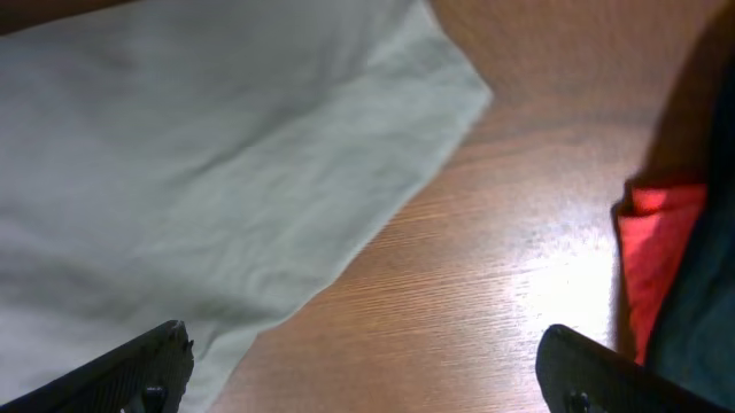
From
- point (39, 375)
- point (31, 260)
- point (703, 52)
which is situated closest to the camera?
point (703, 52)

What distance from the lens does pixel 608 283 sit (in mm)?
226

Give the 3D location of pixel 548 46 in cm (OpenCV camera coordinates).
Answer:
(9.6, -8.3, 19.3)

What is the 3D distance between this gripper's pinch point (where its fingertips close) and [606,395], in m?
0.052

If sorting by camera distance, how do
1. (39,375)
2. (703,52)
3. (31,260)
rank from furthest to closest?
(39,375), (31,260), (703,52)

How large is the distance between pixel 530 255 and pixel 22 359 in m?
0.356

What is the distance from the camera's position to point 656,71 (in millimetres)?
193

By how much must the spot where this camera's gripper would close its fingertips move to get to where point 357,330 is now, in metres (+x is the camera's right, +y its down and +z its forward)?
(-0.004, 0.048, 0.149)

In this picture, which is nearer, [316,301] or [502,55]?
[502,55]

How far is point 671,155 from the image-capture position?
204 mm

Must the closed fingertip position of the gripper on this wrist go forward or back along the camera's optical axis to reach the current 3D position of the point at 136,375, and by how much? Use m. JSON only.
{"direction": "back", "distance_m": 0.022}

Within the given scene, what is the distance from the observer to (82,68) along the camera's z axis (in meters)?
0.209

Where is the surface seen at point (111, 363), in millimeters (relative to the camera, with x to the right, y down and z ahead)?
(-47, 29, 69)

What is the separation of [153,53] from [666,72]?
0.275 m

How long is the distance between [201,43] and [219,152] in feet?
0.195

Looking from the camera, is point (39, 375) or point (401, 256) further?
point (39, 375)

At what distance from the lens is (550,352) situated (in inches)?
3.53

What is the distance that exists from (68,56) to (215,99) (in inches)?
3.38

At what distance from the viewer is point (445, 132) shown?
0.680ft

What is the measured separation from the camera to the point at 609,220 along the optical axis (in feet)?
0.707

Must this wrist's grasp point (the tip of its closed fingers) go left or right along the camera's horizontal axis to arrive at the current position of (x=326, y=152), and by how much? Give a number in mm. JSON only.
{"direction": "left", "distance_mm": 21}

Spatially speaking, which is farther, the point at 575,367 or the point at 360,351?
the point at 360,351

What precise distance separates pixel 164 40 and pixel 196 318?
6.77 inches

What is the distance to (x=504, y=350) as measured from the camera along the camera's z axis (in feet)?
0.795

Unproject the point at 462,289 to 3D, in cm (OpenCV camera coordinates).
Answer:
(6.1, 5.3, 23.2)

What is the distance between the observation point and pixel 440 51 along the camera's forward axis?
196 millimetres

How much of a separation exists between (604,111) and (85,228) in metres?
0.316
